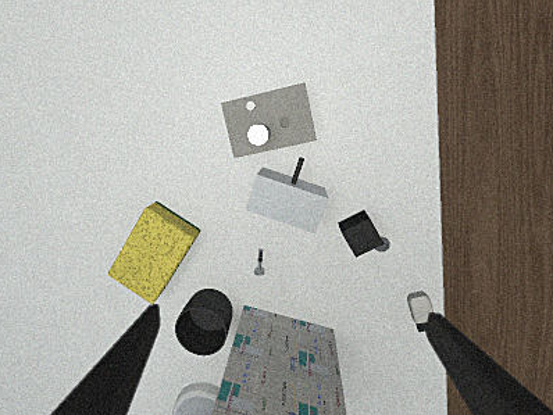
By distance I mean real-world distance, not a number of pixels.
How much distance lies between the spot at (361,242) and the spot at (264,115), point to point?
7.4in.
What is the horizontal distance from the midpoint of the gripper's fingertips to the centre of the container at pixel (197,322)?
9.8in.
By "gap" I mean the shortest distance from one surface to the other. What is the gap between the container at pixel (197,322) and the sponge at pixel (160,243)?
1.5in.
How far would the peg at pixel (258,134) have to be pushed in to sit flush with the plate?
1.3in.
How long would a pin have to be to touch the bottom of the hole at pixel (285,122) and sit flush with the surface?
0.4in.
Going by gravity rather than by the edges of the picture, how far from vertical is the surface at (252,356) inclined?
0°.
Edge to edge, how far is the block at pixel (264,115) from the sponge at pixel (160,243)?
4.5in.
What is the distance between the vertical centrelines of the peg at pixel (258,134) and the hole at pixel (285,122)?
1.2in.
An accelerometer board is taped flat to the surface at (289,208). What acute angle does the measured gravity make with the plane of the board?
90°.
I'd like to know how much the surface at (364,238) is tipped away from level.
0°.
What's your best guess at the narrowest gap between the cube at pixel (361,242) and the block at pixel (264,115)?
4.2in.
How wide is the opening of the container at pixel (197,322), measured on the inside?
2.5in.
